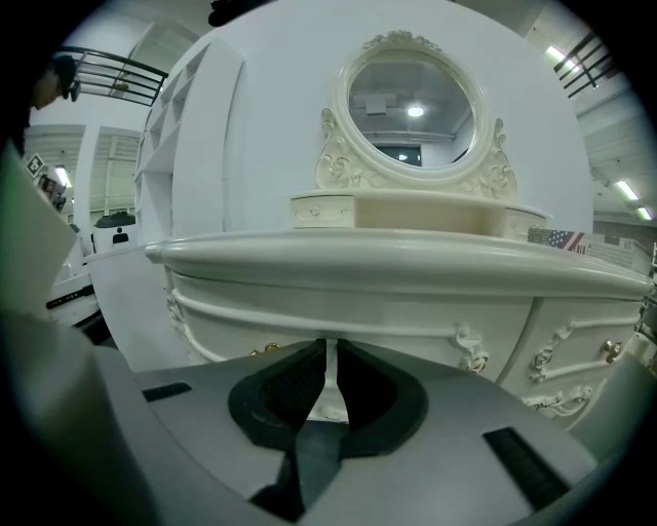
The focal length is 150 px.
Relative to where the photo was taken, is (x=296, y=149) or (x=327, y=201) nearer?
(x=327, y=201)

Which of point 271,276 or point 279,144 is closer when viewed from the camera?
point 271,276

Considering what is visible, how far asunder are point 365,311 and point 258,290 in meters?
0.08

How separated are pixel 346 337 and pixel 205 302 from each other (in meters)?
0.12

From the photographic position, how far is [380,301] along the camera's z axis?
96mm

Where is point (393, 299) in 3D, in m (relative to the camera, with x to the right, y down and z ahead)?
(0.040, 0.023, 0.094)

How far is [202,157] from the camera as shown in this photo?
491mm

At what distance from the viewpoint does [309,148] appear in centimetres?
48.7

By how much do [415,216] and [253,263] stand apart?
40.7 centimetres

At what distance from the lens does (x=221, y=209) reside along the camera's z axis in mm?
645

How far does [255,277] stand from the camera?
99mm

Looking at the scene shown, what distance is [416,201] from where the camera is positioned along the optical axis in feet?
1.08

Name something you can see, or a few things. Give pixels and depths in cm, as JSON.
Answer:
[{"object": "cream carved wooden dressing table", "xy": [390, 252], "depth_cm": 6.6}]

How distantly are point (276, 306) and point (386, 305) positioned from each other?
0.248 ft

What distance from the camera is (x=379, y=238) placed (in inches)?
2.68

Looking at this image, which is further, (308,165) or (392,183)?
(308,165)

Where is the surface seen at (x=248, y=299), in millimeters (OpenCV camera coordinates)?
(-62, 28, 107)

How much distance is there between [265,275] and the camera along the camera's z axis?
9.7 cm
